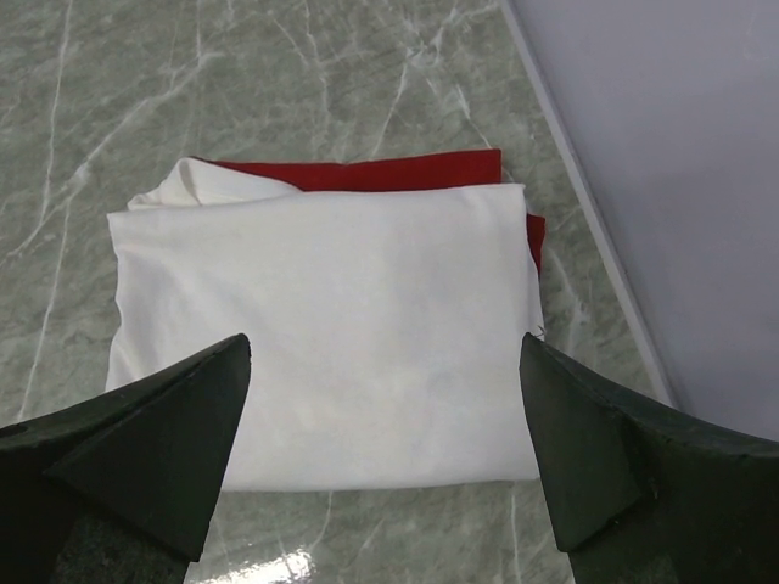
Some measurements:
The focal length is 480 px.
Euclidean distance to the red shirt at (402, 173) from fingertips - 0.230m
sideways offset of the white shirt at (328, 329) from fingertips - Left 0.038m
axial distance tip to the white shirt at (328, 329) - 0.084m
